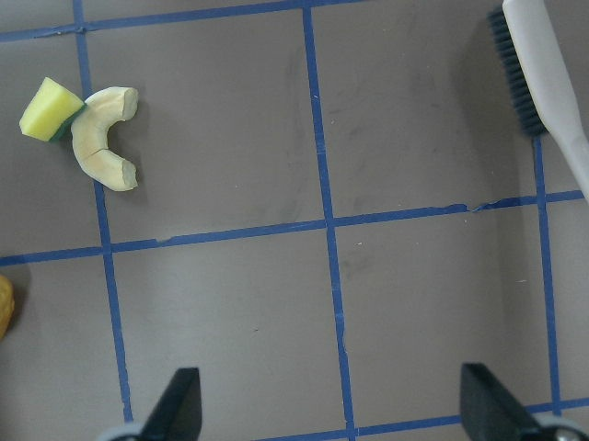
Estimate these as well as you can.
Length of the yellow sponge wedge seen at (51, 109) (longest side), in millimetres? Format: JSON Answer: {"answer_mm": 59}
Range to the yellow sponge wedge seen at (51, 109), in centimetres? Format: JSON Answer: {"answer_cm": 40.9}
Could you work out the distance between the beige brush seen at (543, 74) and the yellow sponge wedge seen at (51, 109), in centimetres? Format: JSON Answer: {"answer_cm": 47.8}
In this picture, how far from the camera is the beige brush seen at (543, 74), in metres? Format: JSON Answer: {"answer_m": 0.412}
